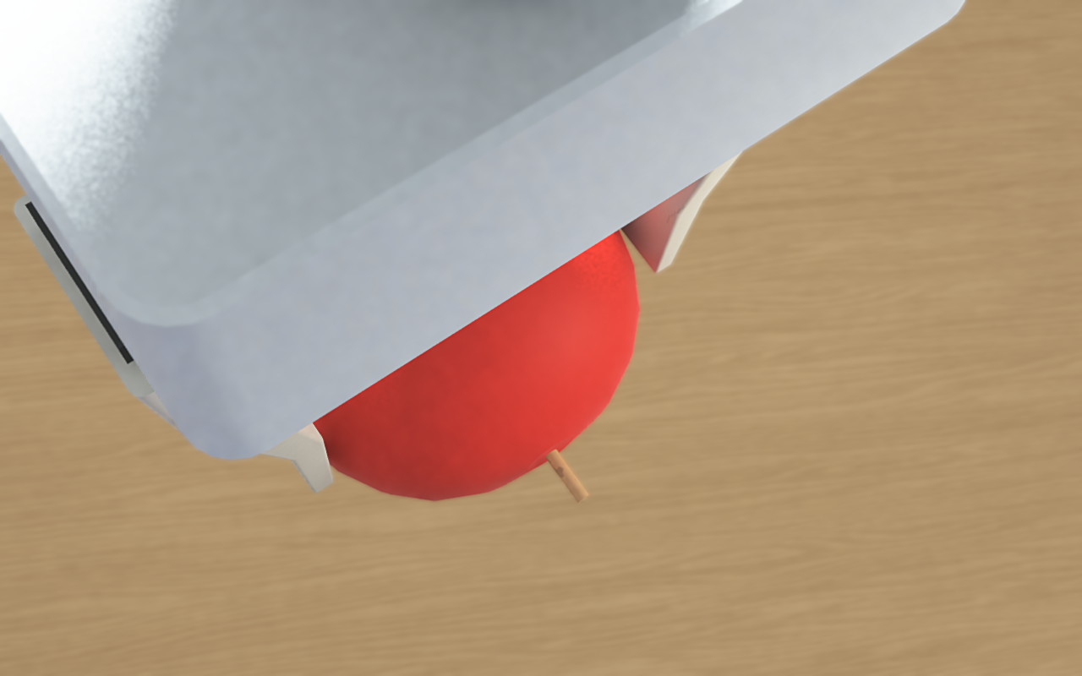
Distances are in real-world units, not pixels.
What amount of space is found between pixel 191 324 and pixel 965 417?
1.69m

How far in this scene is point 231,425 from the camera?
13.5 centimetres

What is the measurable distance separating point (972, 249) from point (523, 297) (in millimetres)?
1714

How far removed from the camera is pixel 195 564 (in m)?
1.49

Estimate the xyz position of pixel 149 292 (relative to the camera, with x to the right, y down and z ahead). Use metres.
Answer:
(-0.030, -0.003, 0.109)

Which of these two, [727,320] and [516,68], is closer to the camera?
[516,68]

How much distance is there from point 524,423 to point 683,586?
134.2 cm

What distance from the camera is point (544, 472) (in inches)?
62.94

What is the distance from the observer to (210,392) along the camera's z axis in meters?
0.13

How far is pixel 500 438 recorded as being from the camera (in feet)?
0.79

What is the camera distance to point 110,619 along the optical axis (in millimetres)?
1448

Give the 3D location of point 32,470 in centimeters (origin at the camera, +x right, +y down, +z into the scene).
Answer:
(-54.2, 14.1, 152.3)

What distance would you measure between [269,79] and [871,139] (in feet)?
6.19

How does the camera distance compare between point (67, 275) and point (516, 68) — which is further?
point (67, 275)

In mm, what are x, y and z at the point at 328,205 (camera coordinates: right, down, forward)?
(-17, -10, 113)

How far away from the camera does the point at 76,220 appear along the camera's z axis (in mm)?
111

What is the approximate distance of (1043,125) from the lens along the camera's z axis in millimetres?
1981

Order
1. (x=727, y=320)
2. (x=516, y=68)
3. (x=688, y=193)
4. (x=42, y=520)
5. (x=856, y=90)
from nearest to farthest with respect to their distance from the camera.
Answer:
(x=516, y=68) → (x=688, y=193) → (x=42, y=520) → (x=727, y=320) → (x=856, y=90)

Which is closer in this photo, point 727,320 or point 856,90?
point 727,320

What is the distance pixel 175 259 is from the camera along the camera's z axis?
0.362 feet

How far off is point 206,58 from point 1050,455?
170.8cm

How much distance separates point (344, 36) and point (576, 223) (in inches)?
1.48

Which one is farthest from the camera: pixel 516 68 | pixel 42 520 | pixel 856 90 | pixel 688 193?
pixel 856 90
